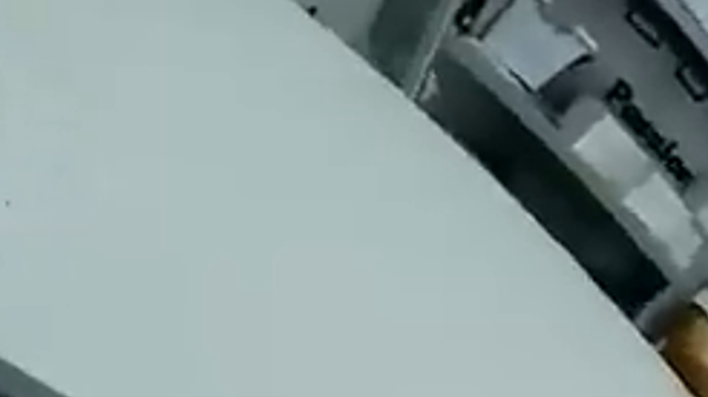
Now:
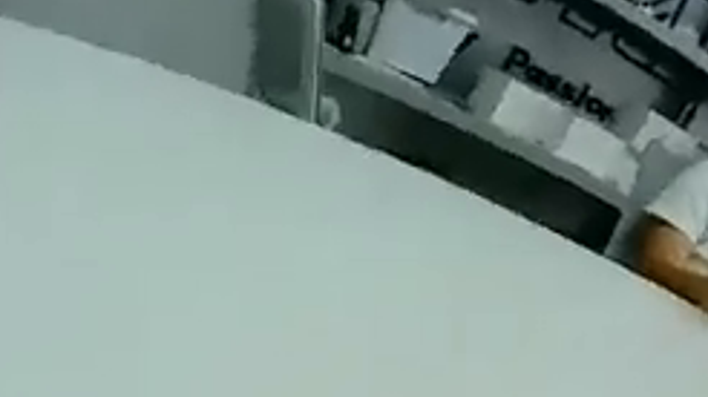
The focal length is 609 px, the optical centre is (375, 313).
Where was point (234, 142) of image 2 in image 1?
[347, 116]
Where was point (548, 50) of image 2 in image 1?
[651, 96]
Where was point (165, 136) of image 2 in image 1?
[286, 92]
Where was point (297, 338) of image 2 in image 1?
[362, 347]
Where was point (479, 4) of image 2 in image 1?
[603, 29]
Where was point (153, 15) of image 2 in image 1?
out of view
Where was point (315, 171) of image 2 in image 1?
[412, 167]
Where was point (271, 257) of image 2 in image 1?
[357, 255]
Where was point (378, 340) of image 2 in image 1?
[428, 367]
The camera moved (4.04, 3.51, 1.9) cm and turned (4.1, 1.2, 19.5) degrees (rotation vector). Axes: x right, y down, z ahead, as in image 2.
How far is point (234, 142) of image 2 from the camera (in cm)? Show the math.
Same point in image 1: (347, 116)
Lens distortion: too large to triangulate
Depth by eye ~ 54.5 cm
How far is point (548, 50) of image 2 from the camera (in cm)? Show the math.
Same point in image 1: (651, 96)
Lens distortion: too large to triangulate
Depth by eye ~ 221.2 cm
